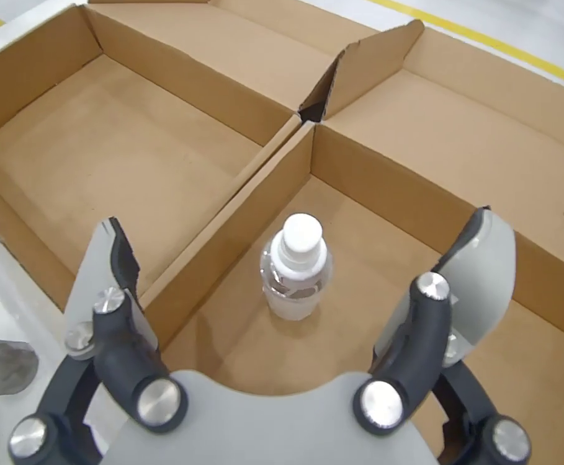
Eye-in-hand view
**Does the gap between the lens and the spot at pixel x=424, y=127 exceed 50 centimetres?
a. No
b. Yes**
a

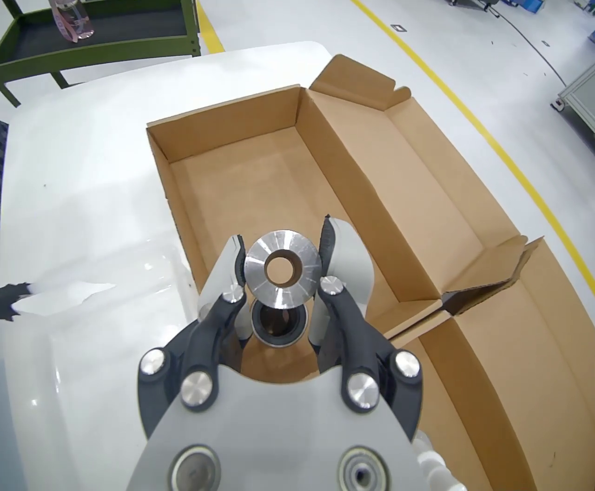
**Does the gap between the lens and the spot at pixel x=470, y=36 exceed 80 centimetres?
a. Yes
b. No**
a

